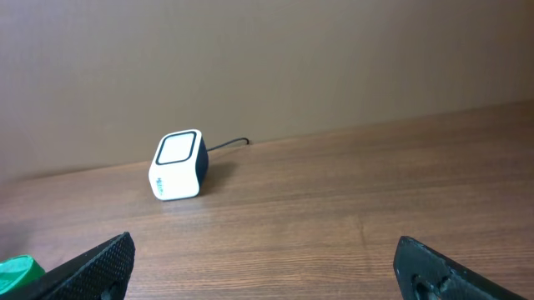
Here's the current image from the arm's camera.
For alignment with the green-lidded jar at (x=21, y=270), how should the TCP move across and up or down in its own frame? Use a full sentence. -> In the tool frame, pointing the fingers straight at the green-lidded jar at (x=21, y=270) calls for a shift of 0.258 meters left and 0.163 meters down.
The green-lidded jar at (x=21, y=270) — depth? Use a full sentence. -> From the lens, the green-lidded jar at (x=21, y=270) is about 0.283 meters away.
